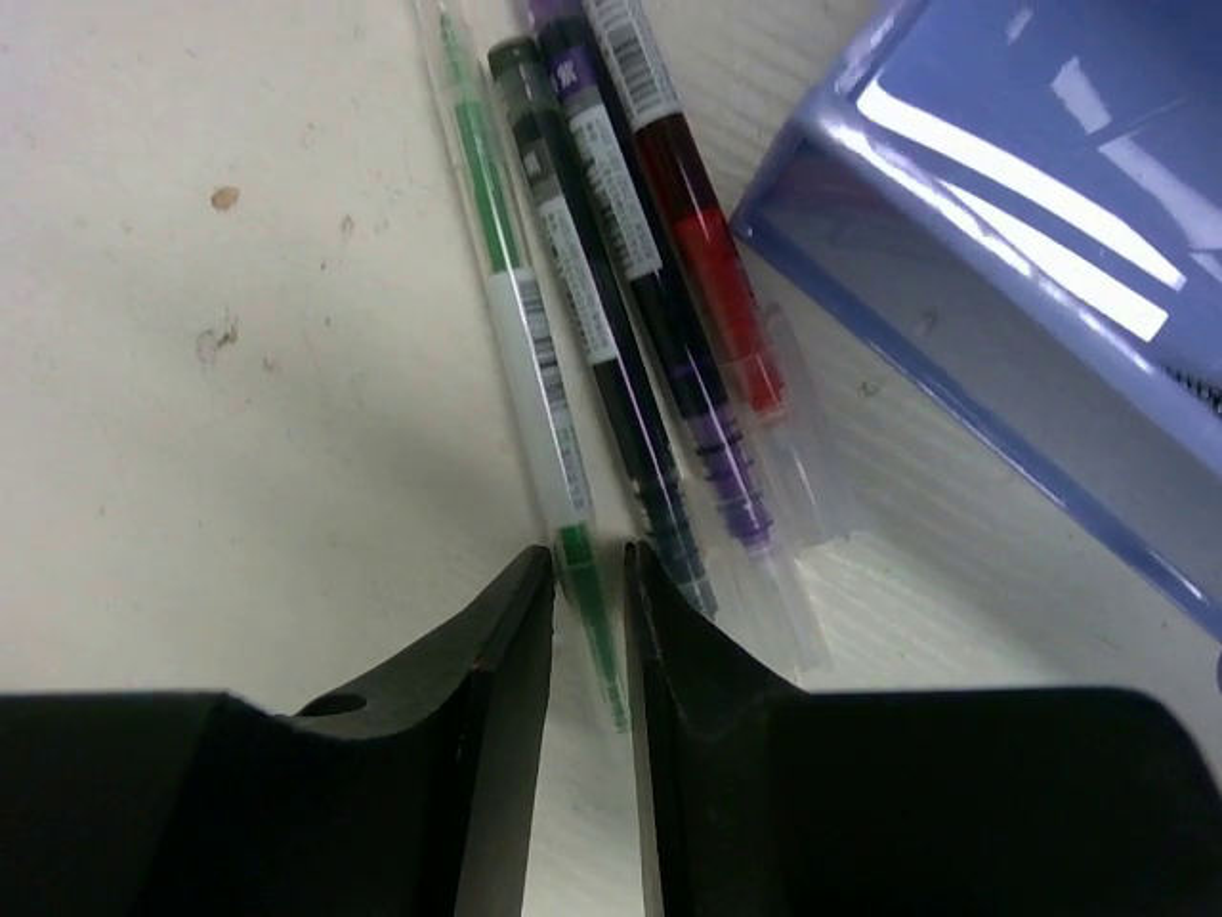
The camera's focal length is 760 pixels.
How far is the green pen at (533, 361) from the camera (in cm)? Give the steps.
Physical size ≈ 1.0 cm
Edge pixels: (505, 369), (555, 356)
Size in pixels = √((555 - 505)² + (369 - 356)²) = 52 px
Depth = focal length · physical size / size in pixels = 760 · 1.0 / 52 = 14.6 cm
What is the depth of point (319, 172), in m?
0.142
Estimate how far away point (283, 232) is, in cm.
14.4
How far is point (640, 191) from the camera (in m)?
0.134
